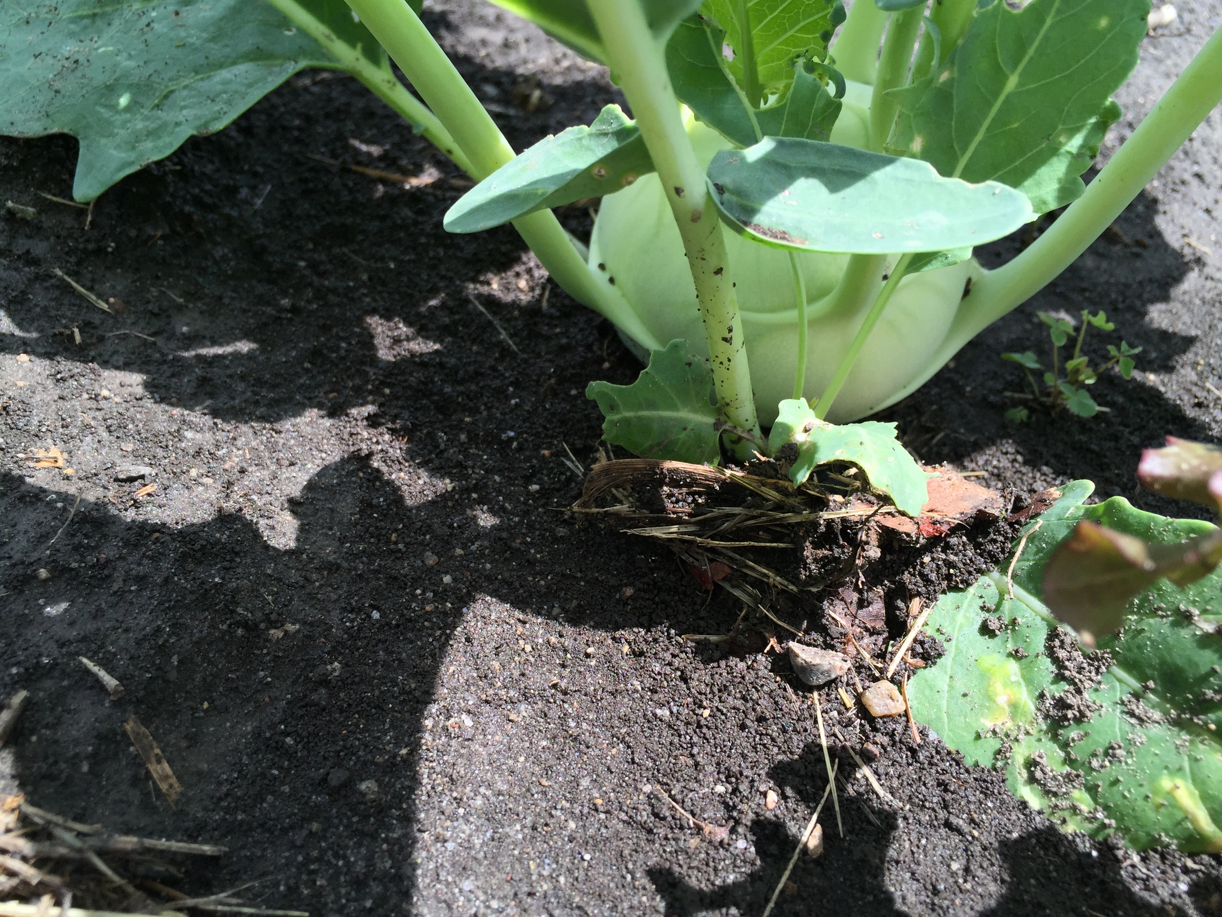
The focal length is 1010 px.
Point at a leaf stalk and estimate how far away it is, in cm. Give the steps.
Pixel: (861, 336)
Edges: (818, 417), (908, 253)
Size in pixels = √((908 − 818)² + (417 − 253)²) = 187 px
Physical size ≈ 4.6 cm
Distance from the camera = focal length × physical size / size in pixels = 1010 × 4.6 / 187 = 24.8 cm
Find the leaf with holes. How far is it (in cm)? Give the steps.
Pixel: (664, 409)
Edges: (585, 396), (719, 413)
Size in pixels = √((719 − 585)² + (413 − 396)²) = 135 px
Physical size ≈ 3.4 cm
Distance from the camera = focal length × physical size / size in pixels = 1010 × 3.4 / 135 = 25.4 cm
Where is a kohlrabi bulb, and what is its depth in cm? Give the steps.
Pixel: (770, 291)
Edges: (594, 225), (935, 350)
Size in pixels = √((935 − 594)² + (350 − 225)²) = 363 px
Physical size ≈ 9.8 cm
Distance from the camera = focal length × physical size / size in pixels = 1010 × 9.8 / 363 = 27.3 cm
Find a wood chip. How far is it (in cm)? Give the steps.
Pixel: (154, 759)
Edges: (130, 719), (176, 798)
Size in pixels = √((176 − 130)² + (798 − 719)²) = 91 px
Physical size ≈ 1.9 cm
Distance from the camera = focal length × physical size / size in pixels = 1010 × 1.9 / 91 = 21.1 cm
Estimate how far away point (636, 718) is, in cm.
23.8
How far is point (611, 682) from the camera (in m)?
0.244
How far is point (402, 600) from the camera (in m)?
0.251
